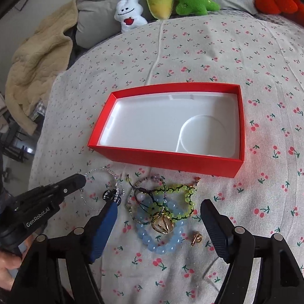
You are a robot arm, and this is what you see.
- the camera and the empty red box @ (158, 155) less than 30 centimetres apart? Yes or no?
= yes
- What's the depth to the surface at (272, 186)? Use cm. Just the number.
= 11.3
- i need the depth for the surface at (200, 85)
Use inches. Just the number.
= 5.8
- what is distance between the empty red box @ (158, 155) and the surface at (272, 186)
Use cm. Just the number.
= 13.2
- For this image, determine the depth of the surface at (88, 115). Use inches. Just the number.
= 11.7
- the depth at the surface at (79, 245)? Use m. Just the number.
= 0.060
